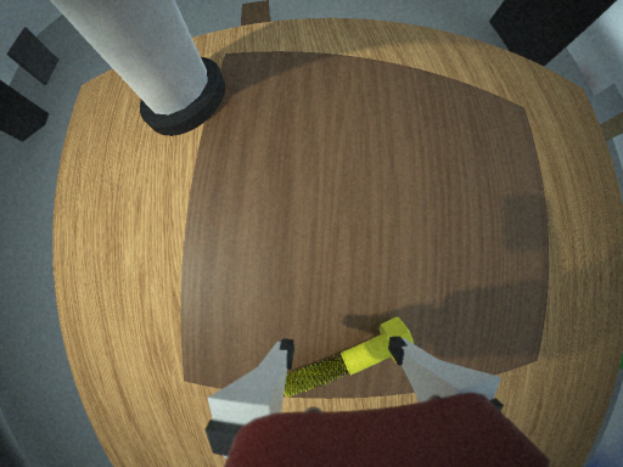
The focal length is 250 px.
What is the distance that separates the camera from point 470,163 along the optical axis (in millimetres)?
207

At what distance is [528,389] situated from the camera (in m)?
0.182

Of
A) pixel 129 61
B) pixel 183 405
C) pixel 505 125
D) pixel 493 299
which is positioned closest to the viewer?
pixel 129 61

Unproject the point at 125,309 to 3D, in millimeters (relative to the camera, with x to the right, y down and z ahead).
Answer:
(-173, 71, 180)

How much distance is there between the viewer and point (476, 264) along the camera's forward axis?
19.6 centimetres

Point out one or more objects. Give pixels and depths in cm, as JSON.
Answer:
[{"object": "bolt", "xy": [348, 360], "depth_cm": 16.1}]

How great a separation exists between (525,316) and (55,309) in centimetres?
218.2

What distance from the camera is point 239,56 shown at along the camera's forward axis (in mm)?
213

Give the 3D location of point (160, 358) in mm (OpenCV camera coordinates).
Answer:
(-137, 113, 177)

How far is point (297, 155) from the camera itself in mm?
201

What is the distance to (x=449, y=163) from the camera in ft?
0.676

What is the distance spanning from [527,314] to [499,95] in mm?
271

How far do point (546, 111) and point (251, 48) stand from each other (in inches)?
17.02

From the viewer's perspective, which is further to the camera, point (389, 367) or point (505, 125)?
point (505, 125)

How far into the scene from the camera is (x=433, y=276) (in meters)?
0.193

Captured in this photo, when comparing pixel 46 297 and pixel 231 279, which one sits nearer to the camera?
pixel 231 279

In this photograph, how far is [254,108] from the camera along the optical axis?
0.673 ft

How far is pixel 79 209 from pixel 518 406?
1.861ft
